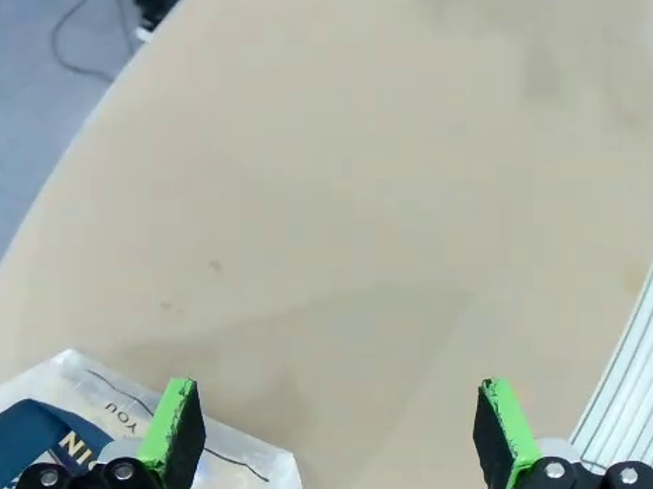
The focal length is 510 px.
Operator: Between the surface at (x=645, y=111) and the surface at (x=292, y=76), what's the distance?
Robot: About 439 millimetres apart.
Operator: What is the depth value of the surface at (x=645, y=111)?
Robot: It's roughly 541 millimetres from the lens.
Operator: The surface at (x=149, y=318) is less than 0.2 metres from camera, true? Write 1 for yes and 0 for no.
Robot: 0
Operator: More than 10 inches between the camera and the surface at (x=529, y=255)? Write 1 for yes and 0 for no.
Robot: 1
